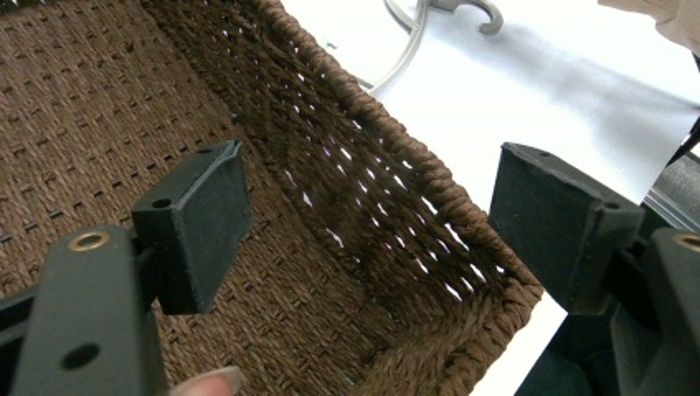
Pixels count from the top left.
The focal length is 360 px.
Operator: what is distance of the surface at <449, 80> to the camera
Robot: It's 33.2 cm away.
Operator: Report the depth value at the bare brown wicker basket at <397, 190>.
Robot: Looks like 14.6 cm.
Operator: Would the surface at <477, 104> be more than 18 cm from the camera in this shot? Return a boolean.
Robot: true
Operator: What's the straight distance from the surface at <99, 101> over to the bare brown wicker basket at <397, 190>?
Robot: roughly 22.4 cm
